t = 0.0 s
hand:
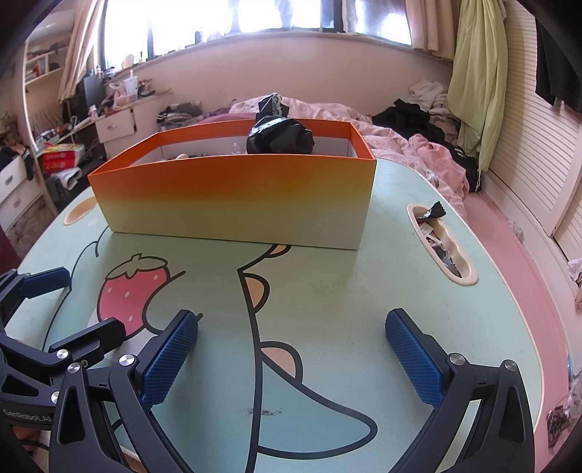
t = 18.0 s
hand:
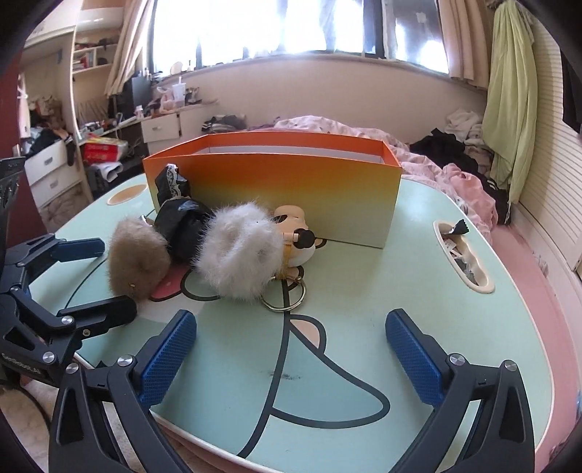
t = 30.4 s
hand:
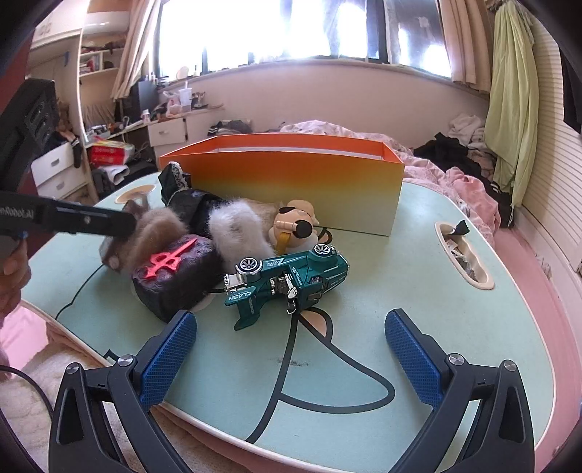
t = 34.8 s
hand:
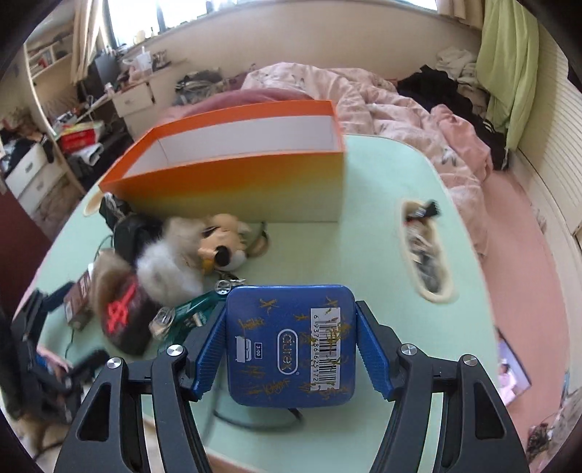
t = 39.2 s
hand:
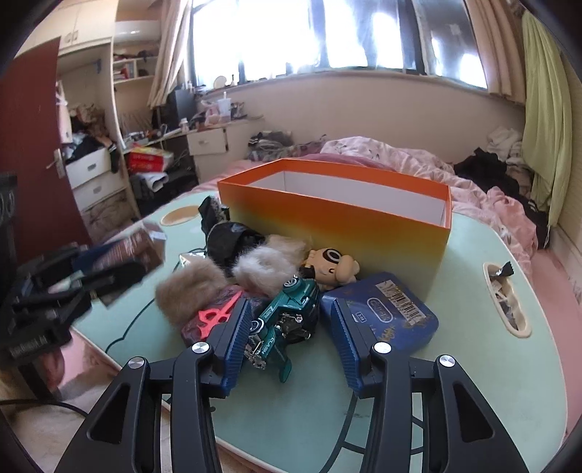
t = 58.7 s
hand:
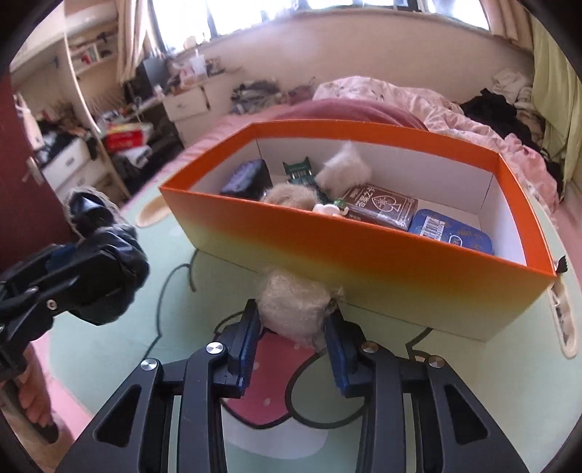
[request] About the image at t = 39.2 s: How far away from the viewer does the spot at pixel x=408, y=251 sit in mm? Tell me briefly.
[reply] 148 mm.
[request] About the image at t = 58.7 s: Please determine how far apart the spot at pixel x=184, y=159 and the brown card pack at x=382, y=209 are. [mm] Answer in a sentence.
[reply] My estimate is 960 mm.
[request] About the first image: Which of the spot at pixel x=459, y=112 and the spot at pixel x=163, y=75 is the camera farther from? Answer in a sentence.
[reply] It would be the spot at pixel x=163, y=75.
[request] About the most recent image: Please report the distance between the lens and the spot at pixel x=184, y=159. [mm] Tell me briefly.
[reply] 859 mm.
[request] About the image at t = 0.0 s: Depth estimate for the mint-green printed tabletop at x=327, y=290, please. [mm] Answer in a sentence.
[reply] The camera is 132 mm from the mint-green printed tabletop at x=327, y=290.
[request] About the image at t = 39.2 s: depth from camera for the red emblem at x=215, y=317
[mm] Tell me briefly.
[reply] Roughly 124 mm from the viewpoint.
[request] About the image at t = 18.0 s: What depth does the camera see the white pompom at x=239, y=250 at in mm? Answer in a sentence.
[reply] I'd say 113 mm.
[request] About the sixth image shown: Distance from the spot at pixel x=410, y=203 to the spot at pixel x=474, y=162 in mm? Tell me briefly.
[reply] ~70 mm
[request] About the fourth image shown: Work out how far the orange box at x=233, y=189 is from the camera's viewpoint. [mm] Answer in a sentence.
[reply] That's 196 mm.
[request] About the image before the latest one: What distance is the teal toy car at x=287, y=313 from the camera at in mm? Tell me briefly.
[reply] Somewhere near 129 mm.
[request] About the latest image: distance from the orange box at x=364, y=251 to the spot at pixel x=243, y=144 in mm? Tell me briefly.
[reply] Approximately 168 mm.
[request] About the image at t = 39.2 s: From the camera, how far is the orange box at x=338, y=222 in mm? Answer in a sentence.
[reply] The orange box at x=338, y=222 sits about 168 mm away.
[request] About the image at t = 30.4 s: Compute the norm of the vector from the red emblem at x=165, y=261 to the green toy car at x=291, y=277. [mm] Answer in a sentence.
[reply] They're about 75 mm apart.
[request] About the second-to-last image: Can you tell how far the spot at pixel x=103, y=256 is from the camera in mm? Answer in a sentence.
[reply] Its depth is about 114 mm.
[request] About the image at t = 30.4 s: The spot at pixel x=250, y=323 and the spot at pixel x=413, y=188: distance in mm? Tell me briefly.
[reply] About 313 mm.
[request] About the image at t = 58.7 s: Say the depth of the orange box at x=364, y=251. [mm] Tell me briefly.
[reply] 93 mm.
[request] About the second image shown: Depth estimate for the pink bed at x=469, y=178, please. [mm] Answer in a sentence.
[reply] It's about 493 mm away.
